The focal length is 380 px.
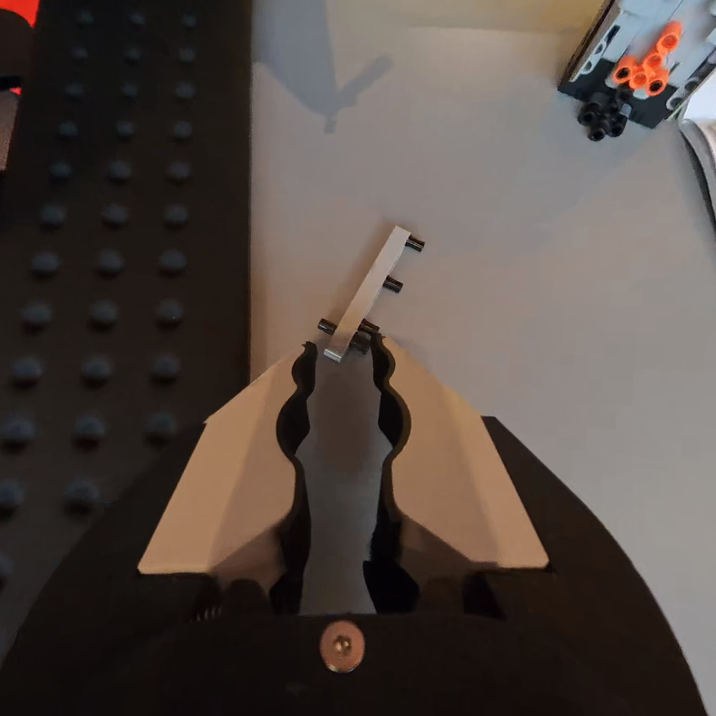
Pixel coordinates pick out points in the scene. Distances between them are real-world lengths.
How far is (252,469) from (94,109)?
184mm

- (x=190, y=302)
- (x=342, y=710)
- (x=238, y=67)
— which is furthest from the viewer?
(x=238, y=67)

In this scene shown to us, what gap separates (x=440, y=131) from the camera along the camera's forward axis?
0.690ft

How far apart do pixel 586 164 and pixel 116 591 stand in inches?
10.26

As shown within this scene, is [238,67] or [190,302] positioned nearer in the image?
[190,302]

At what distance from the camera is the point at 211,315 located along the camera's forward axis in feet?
0.482

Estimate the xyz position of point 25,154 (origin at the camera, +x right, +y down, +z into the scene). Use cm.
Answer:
(-13.8, -8.4, 16.1)

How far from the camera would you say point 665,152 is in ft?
0.719

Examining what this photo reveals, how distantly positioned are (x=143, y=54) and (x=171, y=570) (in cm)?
22.2

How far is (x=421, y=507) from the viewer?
72mm

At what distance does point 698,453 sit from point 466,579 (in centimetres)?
16.7

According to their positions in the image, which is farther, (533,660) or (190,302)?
(190,302)

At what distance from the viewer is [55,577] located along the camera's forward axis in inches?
2.30

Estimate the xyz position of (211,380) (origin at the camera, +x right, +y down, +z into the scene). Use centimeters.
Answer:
(-5.4, 0.9, 14.0)

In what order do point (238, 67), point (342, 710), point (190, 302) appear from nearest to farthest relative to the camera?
point (342, 710) < point (190, 302) < point (238, 67)

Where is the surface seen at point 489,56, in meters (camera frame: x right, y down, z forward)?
(0.074, -0.170, 0.230)

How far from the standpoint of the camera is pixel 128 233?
6.01 inches

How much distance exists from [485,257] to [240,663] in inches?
7.22

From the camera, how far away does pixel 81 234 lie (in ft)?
0.496

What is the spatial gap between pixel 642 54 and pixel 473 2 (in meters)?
0.107

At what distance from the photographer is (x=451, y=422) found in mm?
94

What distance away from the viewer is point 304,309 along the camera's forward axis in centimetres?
17.2
